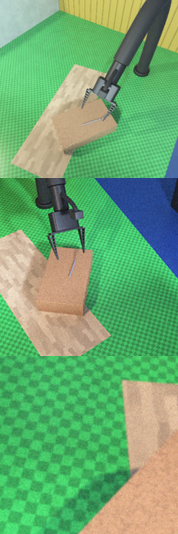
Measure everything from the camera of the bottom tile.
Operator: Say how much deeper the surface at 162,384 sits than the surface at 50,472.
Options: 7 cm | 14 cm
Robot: 7 cm
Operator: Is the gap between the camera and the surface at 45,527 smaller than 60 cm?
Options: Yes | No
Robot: Yes
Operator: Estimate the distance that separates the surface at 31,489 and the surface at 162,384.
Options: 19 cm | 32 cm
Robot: 19 cm
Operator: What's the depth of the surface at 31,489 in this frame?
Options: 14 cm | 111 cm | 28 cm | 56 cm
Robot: 28 cm
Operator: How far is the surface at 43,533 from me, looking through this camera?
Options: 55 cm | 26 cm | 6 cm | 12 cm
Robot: 26 cm
